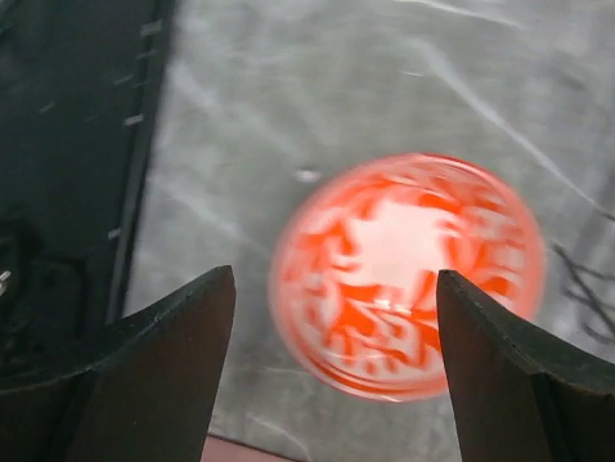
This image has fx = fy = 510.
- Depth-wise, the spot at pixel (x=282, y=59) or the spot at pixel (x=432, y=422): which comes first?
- The spot at pixel (x=282, y=59).
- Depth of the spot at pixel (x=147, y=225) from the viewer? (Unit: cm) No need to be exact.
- 26 cm.
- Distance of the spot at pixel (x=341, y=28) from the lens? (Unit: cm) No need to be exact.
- 23 cm.
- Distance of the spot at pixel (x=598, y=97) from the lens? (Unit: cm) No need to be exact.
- 24 cm.
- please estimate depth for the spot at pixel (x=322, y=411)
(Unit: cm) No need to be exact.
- 31 cm.
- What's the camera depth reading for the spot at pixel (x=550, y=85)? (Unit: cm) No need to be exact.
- 24 cm.
